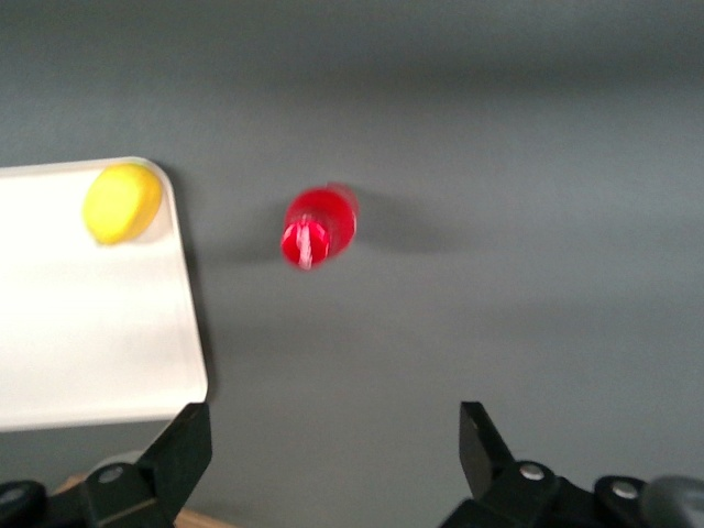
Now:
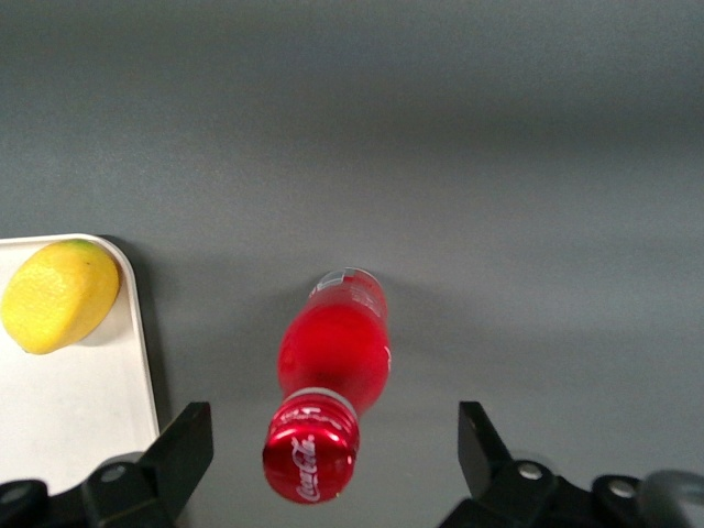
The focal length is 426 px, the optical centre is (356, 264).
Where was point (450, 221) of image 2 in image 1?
[406, 146]
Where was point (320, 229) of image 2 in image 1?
[310, 153]
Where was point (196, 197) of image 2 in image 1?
[217, 130]
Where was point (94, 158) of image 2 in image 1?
[139, 101]
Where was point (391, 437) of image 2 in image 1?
[365, 309]
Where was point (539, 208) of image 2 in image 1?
[471, 135]
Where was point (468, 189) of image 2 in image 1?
[419, 122]
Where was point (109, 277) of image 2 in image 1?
[156, 189]
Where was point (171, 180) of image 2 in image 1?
[198, 117]
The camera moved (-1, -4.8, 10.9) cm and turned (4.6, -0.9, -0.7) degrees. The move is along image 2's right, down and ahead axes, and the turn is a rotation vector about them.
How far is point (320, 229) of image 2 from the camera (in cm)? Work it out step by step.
Match in image 1: (310, 153)
Lens distortion: small
Without the rotation = (310, 153) rotated by (-4.6, 0.9, 0.7) degrees = (319, 188)
Shift in y = 188 − 229 = -41 px
Pixels from centre = 188 − 264 = -76 px
Depth = (focal length × move down − pixels from centre × move ahead) ÷ shift = (426 × (-4.8) − (-76) × 10.9) ÷ (-41) = (-2044.8 − (-828.4)) ÷ (-41) = -1216.4 ÷ (-41) = 29.7 cm
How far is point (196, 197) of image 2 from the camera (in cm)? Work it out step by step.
Match in image 1: (217, 130)
Lens distortion: small
Without the rotation = (217, 130) rotated by (-4.6, 0.9, 0.7) degrees = (229, 166)
Shift in x = 229 − 196 = 33 px
Pixels from centre = 229 − 356 = -127 px
Depth = (focal length × move right − pixels from centre × move ahead) ÷ shift = (426 × (-1) − (-127) × 10.9) ÷ 33 = (-426 − (-1384.3)) ÷ 33 = 958.3 ÷ 33 = 29.0 cm
